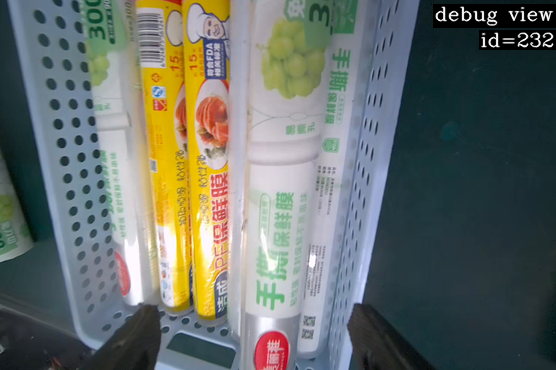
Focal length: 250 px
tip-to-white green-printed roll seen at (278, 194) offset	right 0 inches, then up 1 inch, then forward 3 inches
